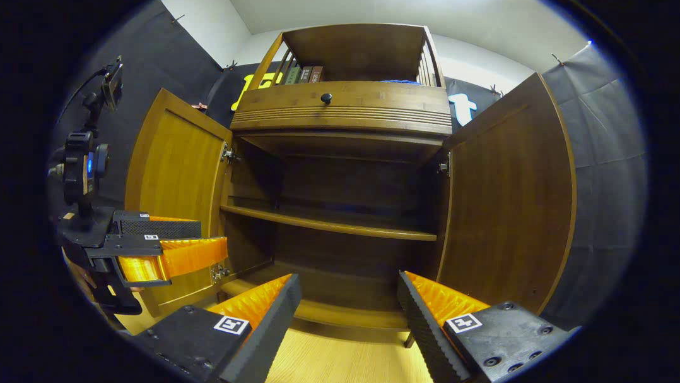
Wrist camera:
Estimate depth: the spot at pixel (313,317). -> 45.7 cm
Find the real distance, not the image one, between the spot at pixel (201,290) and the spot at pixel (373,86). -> 79.6 cm
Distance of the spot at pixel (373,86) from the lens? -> 45.7 cm
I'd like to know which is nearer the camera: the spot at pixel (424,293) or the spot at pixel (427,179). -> the spot at pixel (424,293)
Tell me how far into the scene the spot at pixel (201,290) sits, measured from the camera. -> 41.5 cm
